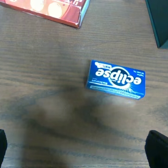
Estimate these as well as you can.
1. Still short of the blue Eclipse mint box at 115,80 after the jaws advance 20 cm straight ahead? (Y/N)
N
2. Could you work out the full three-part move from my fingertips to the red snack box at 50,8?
3.7 cm left, 7.5 cm up, 18.6 cm forward
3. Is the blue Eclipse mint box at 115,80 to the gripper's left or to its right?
Right
